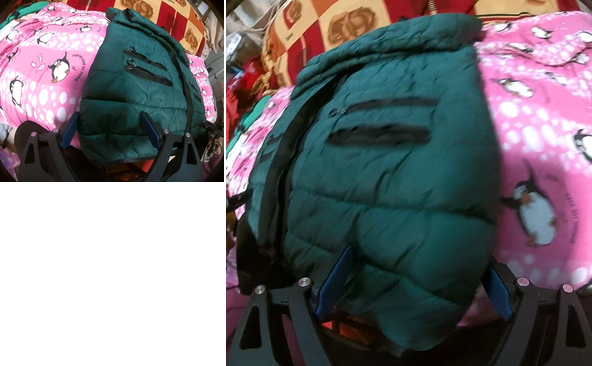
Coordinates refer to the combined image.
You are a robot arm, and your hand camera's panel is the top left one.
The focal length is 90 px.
Distance from the spot at pixel (128, 45) to the pink penguin blanket near (46, 60)?
Answer:
Best guess: 0.168 m.
Distance of the spot at pixel (161, 123) from the lens?
Answer:
Estimated at 0.110 m.
What's the distance to the pink penguin blanket near (46, 60) from the camera position?
Answer:
About 0.123 m.
How much deeper does the spot at pixel (177, 42) sit in the image than the spot at pixel (116, 25)?
Answer:
Estimated 0.046 m.
Give the depth of the spot at pixel (128, 45) relative to the camera.
Answer:
I'd estimate 0.157 m.
Quick one: depth of the spot at pixel (120, 129)?
Answer:
I'd estimate 0.099 m.
Depth of the spot at pixel (95, 122) from the viewer?
Answer:
Estimated at 0.096 m.
